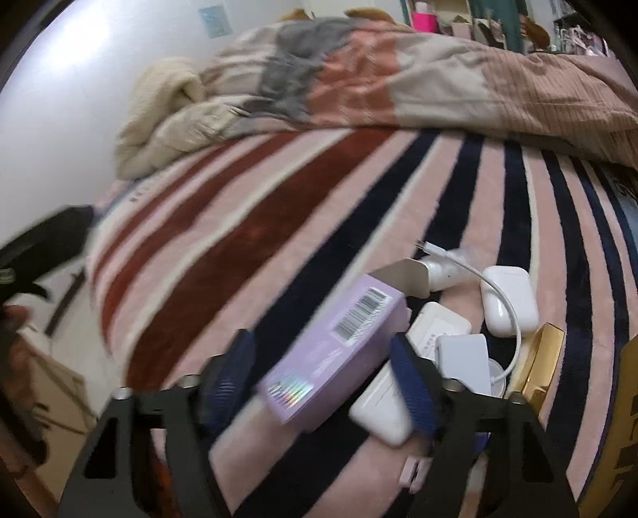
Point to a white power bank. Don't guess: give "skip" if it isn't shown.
383,411
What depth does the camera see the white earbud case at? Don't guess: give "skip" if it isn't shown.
4.6 inches.
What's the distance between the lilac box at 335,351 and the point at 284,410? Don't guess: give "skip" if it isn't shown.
1.4 inches.
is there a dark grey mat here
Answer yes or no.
No.
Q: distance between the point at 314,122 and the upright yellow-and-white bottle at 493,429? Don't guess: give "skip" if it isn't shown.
skip
